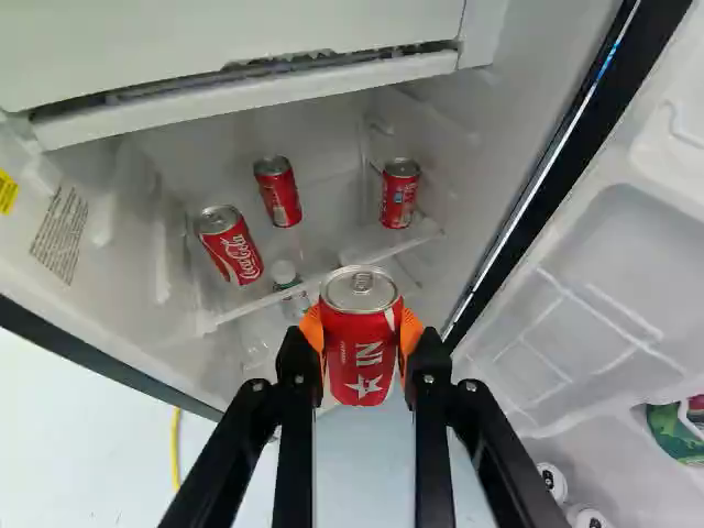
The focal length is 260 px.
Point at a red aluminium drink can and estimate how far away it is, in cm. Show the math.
Location: (221, 226)
Opposite edges: (210, 207), (248, 283)
Span in pixels = √((248 − 210)² + (283 − 207)²) = 85 px
Actual span ≈ 10.7 cm
Depth = focal length × actual span ÷ span in pixels = 260 × 10.7 ÷ 85 = 32.7 cm
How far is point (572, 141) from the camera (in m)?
0.239
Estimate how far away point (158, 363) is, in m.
0.232
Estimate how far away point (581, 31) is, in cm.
19.2
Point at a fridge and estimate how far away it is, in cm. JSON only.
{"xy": [548, 253], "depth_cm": 24.6}
